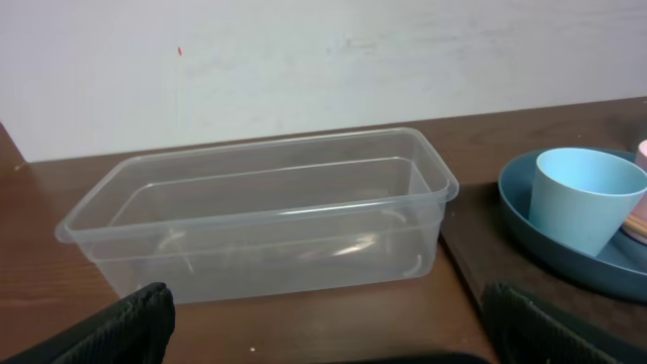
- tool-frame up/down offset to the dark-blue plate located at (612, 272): down by 8.9 cm
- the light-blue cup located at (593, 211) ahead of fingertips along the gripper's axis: 14.2 cm
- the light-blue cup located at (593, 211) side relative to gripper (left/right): right
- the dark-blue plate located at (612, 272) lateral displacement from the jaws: right by 20.7 cm
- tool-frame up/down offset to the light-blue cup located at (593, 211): down by 5.6 cm
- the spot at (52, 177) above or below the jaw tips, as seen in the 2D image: above
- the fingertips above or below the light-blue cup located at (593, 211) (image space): below
